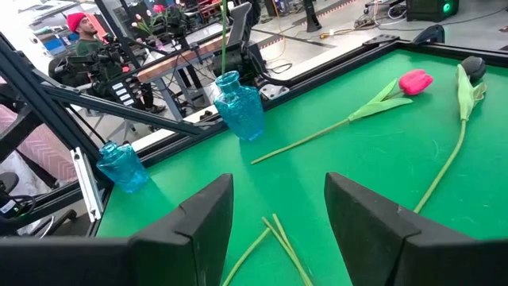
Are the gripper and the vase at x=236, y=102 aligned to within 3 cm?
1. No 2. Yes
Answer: 1
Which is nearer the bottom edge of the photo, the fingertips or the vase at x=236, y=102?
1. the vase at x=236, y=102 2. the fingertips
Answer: 2
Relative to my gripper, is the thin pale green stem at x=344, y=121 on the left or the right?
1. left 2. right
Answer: 2
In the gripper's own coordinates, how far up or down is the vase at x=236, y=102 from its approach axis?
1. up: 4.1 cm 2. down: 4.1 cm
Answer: 2
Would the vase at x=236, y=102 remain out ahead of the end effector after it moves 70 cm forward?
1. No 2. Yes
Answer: 1
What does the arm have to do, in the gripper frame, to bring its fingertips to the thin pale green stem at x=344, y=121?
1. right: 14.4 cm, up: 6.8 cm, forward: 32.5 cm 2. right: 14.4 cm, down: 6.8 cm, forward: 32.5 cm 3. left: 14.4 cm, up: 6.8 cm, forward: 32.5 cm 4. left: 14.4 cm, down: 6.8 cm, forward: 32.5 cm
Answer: 2
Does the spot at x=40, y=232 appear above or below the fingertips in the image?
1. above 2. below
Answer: 2
